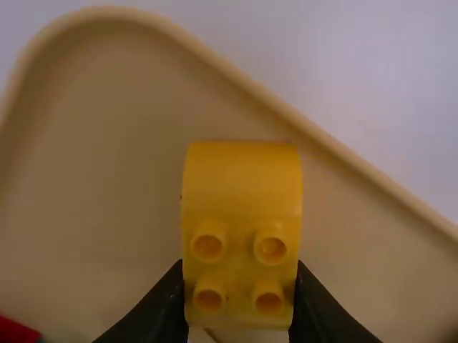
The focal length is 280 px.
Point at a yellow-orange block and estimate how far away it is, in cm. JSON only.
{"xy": [242, 193], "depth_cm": 6.9}
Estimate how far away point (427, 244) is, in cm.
9.0
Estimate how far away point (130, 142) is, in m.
0.090
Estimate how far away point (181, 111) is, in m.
0.086
